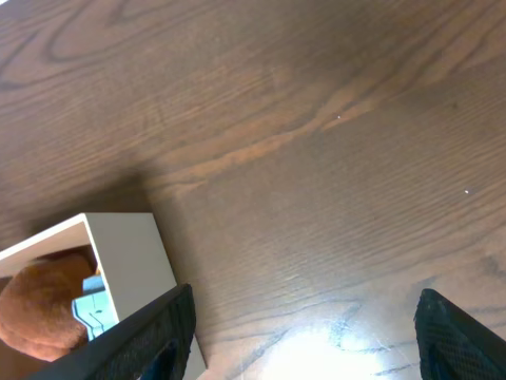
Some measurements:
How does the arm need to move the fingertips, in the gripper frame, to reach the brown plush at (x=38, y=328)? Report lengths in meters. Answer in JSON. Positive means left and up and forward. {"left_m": 0.250, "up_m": -0.180, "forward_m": 0.161}
